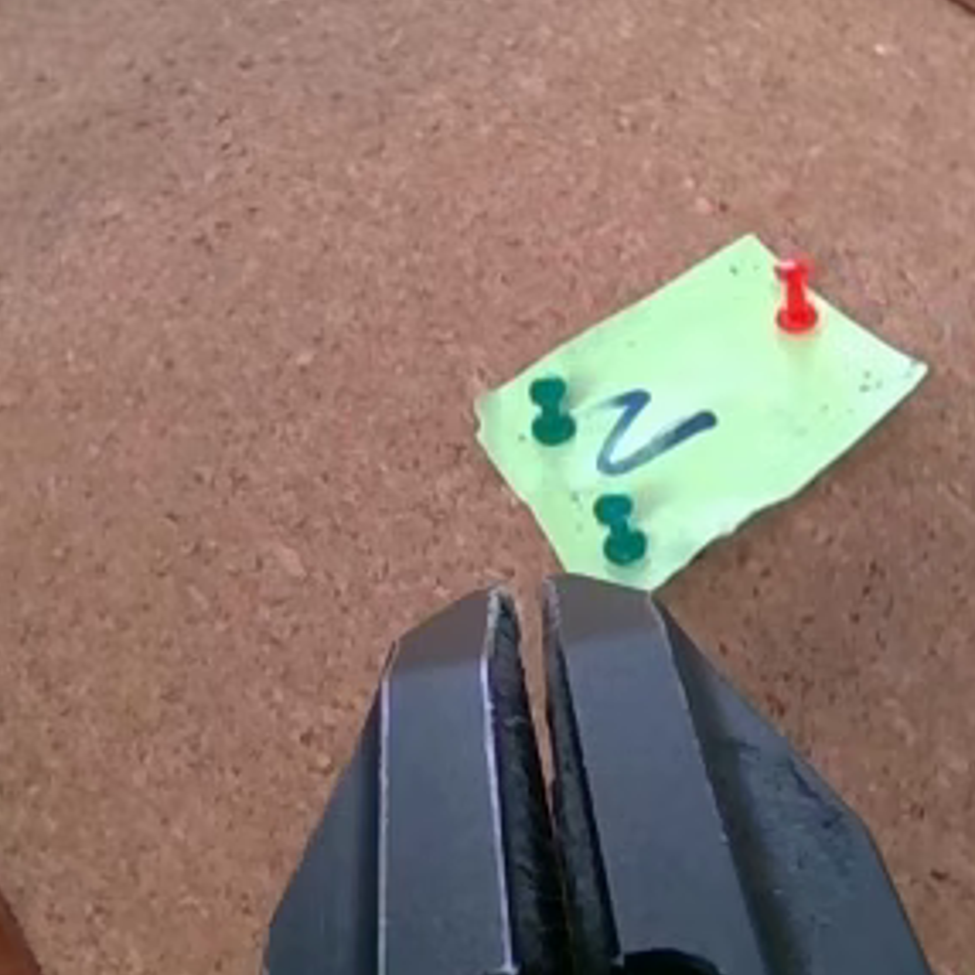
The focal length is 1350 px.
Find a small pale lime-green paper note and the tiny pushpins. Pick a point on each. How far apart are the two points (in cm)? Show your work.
Small pale lime-green paper note: pixel (697, 410), depth ≈ 24.5 cm
Tiny pushpins: pixel (625, 543), depth ≈ 23.3 cm
Difference across the image ≈ 2.9 cm
Depth difference = 24.5 − 23.3 = 1.2 cm
Distance = √(difference across the image² + depth difference²) = √(2.9² + 1.2²) = 3.1 cm
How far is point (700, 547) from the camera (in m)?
0.23
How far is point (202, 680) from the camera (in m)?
0.24
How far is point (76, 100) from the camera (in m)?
0.32
